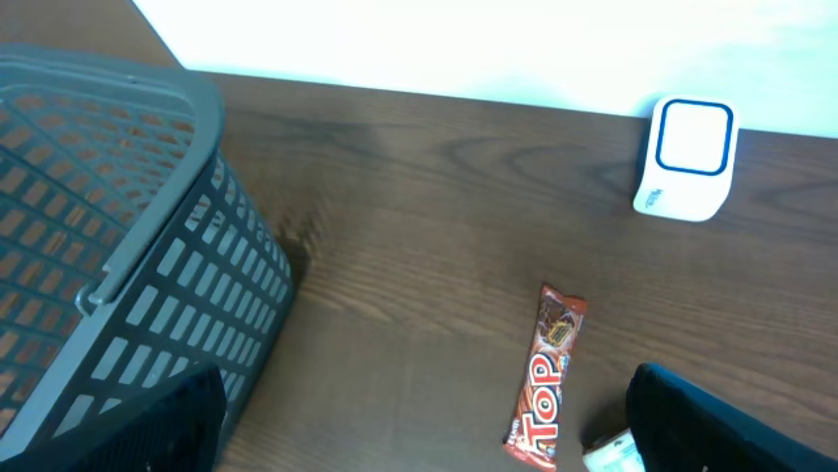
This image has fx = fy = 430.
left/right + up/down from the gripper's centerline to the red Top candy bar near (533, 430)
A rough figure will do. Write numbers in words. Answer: eleven centimetres right / twenty-eight centimetres down
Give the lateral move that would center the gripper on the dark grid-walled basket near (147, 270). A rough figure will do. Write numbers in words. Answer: seventeen centimetres left
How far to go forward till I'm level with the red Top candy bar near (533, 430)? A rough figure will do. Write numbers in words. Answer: twenty-two centimetres
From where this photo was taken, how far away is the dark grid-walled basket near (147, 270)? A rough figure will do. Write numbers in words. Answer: twenty-six centimetres
